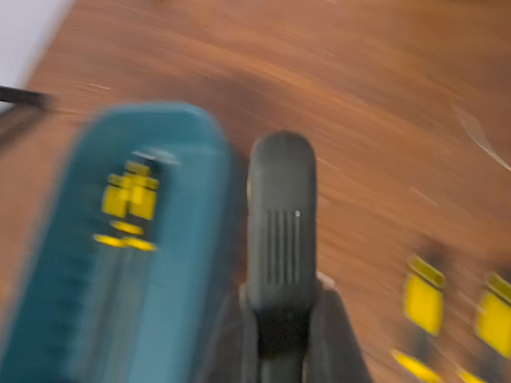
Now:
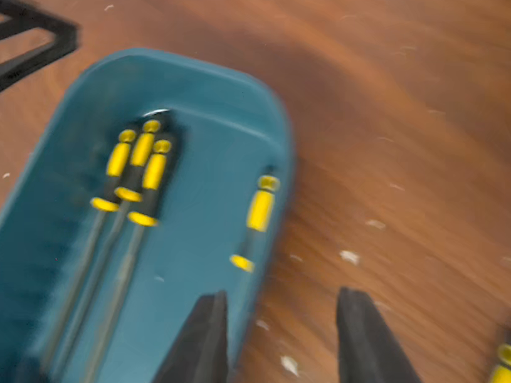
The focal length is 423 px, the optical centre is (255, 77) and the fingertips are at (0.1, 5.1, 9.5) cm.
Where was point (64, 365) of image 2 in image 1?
[96, 379]
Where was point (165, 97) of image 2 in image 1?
[144, 142]
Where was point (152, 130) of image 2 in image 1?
[134, 170]
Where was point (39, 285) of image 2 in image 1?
[63, 317]
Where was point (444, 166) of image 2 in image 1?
[361, 136]
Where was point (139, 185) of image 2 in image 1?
[136, 219]
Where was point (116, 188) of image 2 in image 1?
[114, 224]
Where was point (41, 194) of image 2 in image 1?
[58, 242]
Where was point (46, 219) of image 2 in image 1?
[63, 261]
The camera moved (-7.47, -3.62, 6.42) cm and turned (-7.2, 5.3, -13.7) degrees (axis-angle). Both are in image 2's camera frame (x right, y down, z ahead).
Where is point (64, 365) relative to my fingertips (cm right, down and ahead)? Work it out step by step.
In image 1: (96, 379)
Lens distortion: small
With the camera's turn undone = (96, 379) rotated by (7.2, -5.3, 13.7) degrees = (3, 269)
Parallax in y = 269 - 365 = -96 px
Pixels from centre = 269 - 77 = 192 px
Depth = (focal length * move down - pixels from centre * move ahead) / parallax = (423 * (-3.62) - 192 * 6.42) / (-96) = (-1531.26 - 1232.64) / (-96) = -2763.9 / (-96) = 28.8 cm
Right of the camera ≈ -13.0 cm
Down from the camera ≈ 18.3 cm
Offset = (right, down, depth) - fingertips = (-13.0, 18.3, 28.8) - (0.1, 5.1, 9.5) = (-13.1, 13.2, 19.3) cm
Between the fingers? no
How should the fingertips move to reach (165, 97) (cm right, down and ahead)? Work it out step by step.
In image 1: (144, 142)
Lens distortion: small
With the camera's turn undone = (144, 142) rotated by (7.2, -5.3, 13.7) degrees = (96, 57)
Parallax in x = 96 - 165 = -69 px
Pixels from centre = 96 - 255 = -159 px
Depth = (focal length * move right - pixels from centre * move ahead) / parallax = (423 * (-7.47) - (-159) * 6.42) / (-69) = (-3159.81 - (-1020.78)) / (-69) = -2139.03 / (-69) = 31.0 cm
Right of the camera ≈ -6.6 cm
Down from the camera ≈ 1.3 cm
Offset = (right, down, depth) - fingertips = (-6.6, 1.3, 31.0) - (0.1, 5.1, 9.5) = (-6.7, -3.8, 21.5) cm
Between the fingers? no
